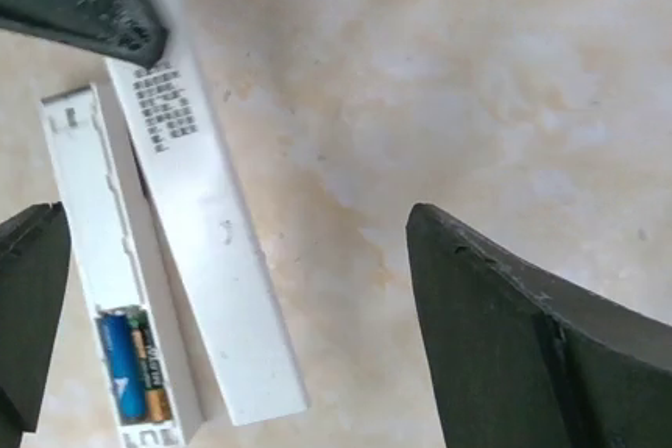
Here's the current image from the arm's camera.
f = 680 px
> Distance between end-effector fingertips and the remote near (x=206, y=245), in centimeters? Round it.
7
